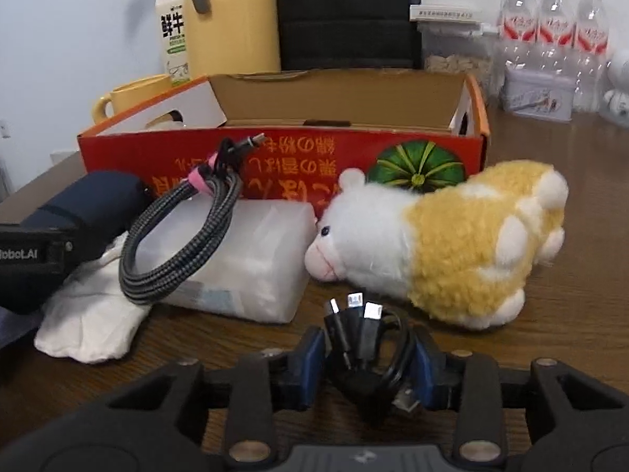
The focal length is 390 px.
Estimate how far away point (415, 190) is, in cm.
23.4
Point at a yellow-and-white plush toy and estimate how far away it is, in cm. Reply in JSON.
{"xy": [461, 249], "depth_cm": 14.7}
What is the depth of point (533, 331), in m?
0.18
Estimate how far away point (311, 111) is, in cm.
45.0
